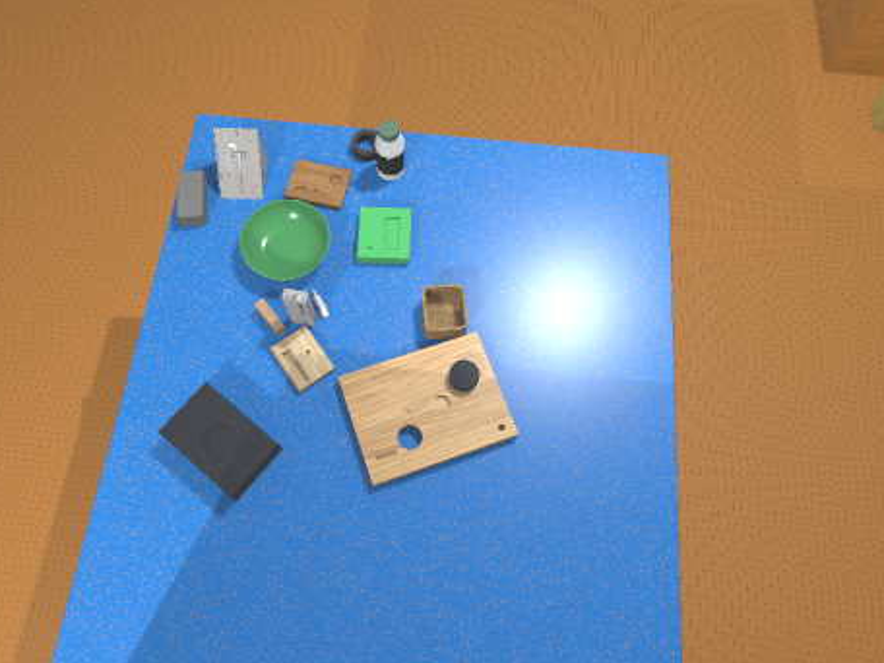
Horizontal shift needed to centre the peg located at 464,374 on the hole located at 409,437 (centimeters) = 11.5
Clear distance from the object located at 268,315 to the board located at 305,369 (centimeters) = 1.2
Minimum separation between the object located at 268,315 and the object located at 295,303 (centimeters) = 1.4
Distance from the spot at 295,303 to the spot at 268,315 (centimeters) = 8.0
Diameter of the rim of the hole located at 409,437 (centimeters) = 3.5
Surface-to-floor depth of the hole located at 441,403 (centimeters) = 0.6
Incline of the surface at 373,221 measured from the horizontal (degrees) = 1
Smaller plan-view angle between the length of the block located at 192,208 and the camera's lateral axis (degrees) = 84
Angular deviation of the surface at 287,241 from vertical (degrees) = 90
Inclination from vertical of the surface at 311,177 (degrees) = 89
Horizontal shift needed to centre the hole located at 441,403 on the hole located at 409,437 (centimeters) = 6.6
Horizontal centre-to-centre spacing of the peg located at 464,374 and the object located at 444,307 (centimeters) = 10.4
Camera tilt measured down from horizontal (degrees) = 69
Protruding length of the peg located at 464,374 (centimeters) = 1.5
